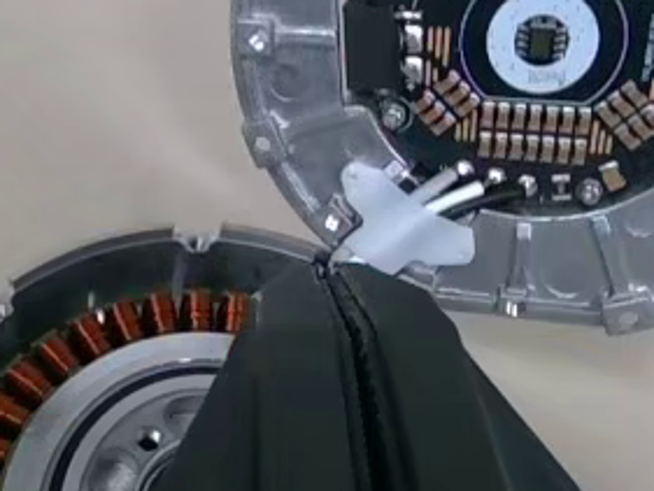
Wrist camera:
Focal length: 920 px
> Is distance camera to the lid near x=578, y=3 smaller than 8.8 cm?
No
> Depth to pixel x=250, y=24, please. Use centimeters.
13.1 cm
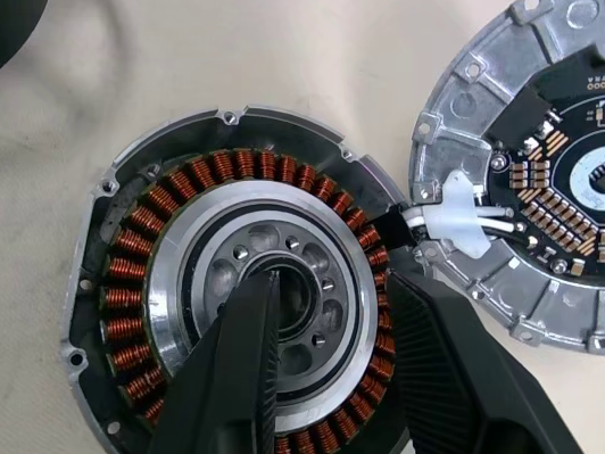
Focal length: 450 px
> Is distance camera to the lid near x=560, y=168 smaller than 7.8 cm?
No
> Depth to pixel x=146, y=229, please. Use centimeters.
9.2 cm
